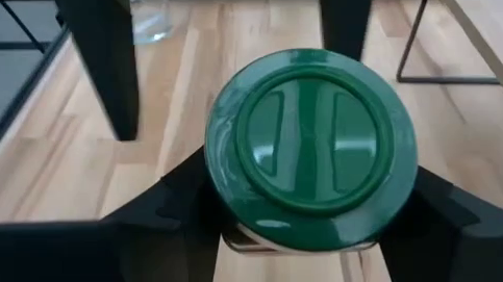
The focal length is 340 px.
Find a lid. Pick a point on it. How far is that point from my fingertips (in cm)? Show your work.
Where the fingertips would meet: pixel (297, 155), depth ≈ 10.9 cm
Lid: pixel (310, 146), depth ≈ 7.2 cm
Forward = object depth − fingertip depth = 7.2 − 10.9 = -3.7 cm
Right of the fingertips ≈ -0.1 cm
Down from the fingertips ≈ -0.8 cm
Total distance = √(forward² + right² + down²) = √((-3.7)² + (-0.1)² + (-0.8)²) = 3.8 cm
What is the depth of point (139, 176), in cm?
35.2
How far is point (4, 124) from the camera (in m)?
0.40
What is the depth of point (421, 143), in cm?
38.4
